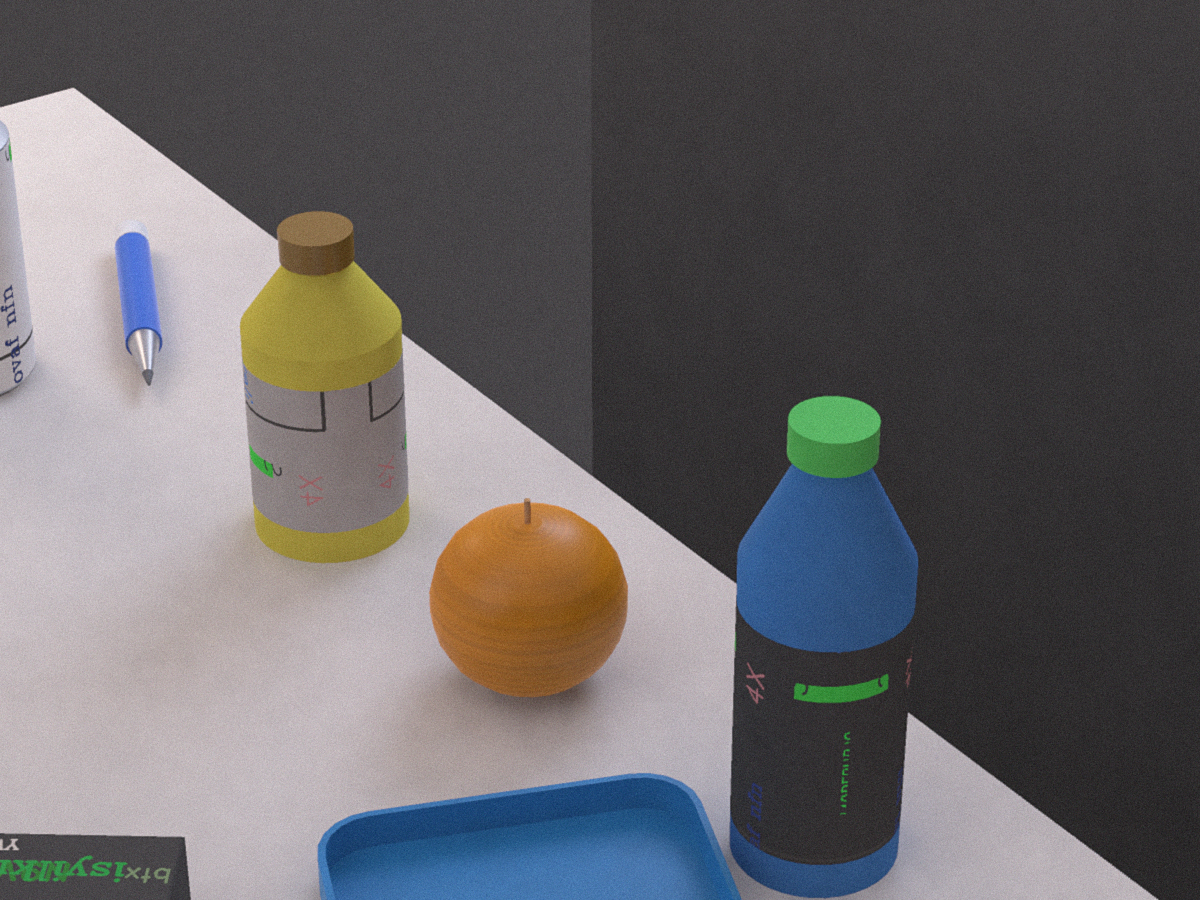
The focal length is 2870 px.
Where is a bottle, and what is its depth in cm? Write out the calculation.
Pixel: (822, 664)
Endpoints: (735, 644), (911, 650)
Span in the image = √((911 − 735)² + (650 − 644)²) = 176 px
Physical span ≈ 5.9 cm
Distance = focal length × physical span ÷ span in the image = 2870 × 5.9 ÷ 176 = 96.2 cm
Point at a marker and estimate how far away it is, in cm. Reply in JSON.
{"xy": [138, 295], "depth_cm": 134.2}
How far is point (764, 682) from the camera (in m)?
0.96
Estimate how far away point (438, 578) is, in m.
1.08
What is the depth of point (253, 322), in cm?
114.6
